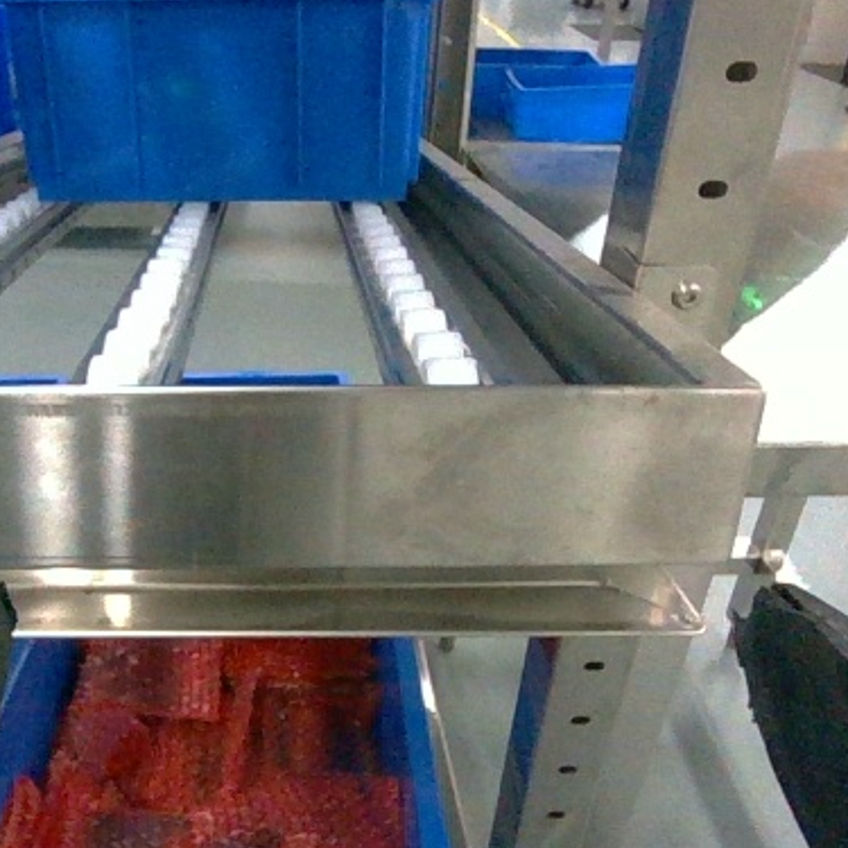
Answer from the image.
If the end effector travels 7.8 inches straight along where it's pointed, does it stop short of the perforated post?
Yep.
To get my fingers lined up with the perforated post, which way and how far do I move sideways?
Right by 5.8 inches.
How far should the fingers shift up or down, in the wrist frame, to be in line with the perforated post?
Up by 0.4 inches.
